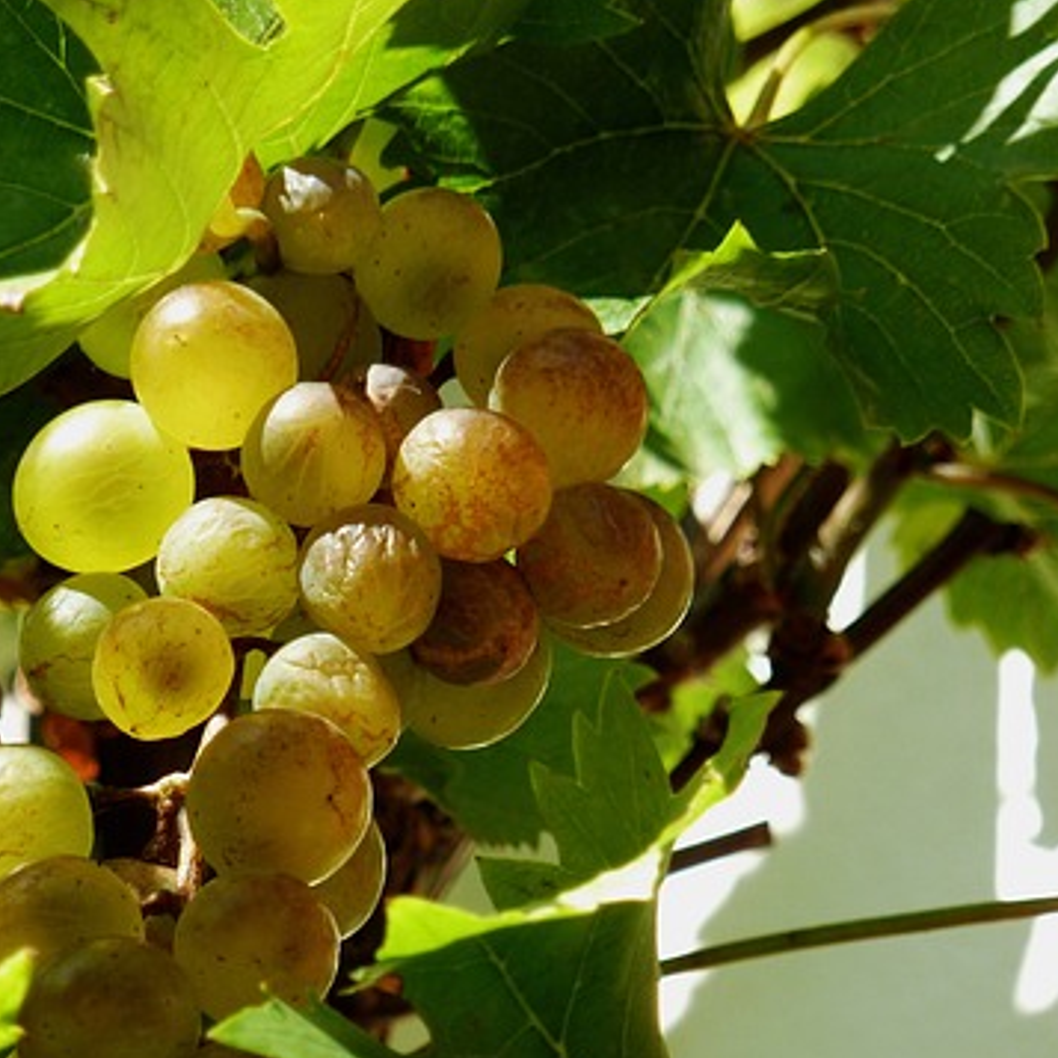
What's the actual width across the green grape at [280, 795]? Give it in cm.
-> 1.7 cm
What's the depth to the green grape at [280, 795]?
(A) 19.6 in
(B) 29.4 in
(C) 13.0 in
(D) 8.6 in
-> (C)
